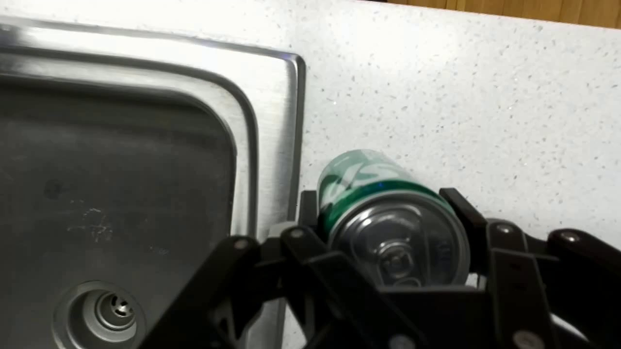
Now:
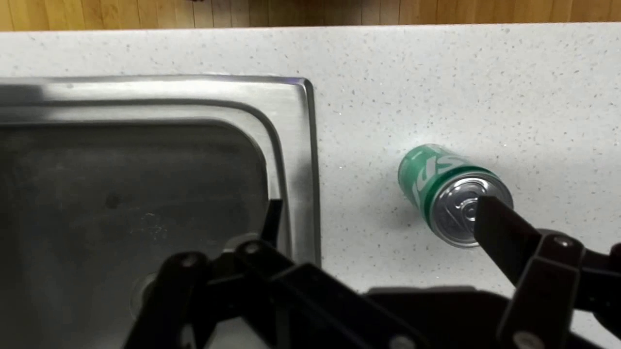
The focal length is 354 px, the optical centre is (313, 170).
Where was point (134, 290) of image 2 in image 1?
[62, 302]
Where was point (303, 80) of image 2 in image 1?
[296, 57]
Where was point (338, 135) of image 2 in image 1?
[330, 128]
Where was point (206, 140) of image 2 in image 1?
[175, 130]
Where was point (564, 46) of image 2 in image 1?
[603, 55]
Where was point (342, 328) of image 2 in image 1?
on the gripper
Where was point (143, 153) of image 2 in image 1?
[99, 137]
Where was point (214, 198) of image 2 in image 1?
[175, 199]
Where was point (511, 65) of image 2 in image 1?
[541, 70]
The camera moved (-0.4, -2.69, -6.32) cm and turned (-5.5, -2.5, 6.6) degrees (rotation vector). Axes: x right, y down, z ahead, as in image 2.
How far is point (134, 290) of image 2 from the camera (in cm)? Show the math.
Same point in image 1: (62, 302)
Lens distortion: small
Corrected for the turn = (62, 302) rotated by (5.5, 2.5, -6.6) degrees = (106, 287)
Disparity in x = 106 - 134 = -28 px
Pixels from centre = 106 - 313 = -207 px
Depth = (focal length * move right - pixels from centre * move ahead) / disparity = (354 * (-0.4) - (-207) * (-6.32)) / (-28) = (-141.6 - 1308.24) / (-28) = -1449.84 / (-28) = 51.8 cm
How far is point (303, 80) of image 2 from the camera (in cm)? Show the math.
Same point in image 1: (296, 57)
Lens distortion: small
Corrected for the turn = (296, 57) rotated by (5.5, 2.5, -6.6) degrees = (296, 21)
Disparity in y = 21 - 80 = -59 px
Pixels from centre = 21 - 170 = -149 px
Depth = (focal length * move down - pixels from centre * move ahead) / disparity = (354 * (-2.69) - (-149) * (-6.32)) / (-59) = (-952.26 - 941.68) / (-59) = -1893.94 / (-59) = 32.1 cm
